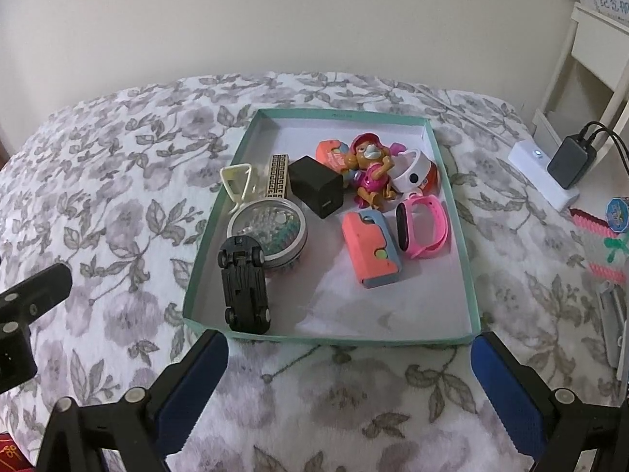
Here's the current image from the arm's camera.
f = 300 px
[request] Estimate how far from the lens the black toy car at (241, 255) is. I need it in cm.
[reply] About 20.8 cm.
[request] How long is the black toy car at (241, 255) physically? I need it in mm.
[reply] About 73 mm.
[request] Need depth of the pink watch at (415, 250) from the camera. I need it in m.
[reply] About 0.256 m.
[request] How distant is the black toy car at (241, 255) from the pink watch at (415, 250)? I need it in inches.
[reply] About 5.7 in.
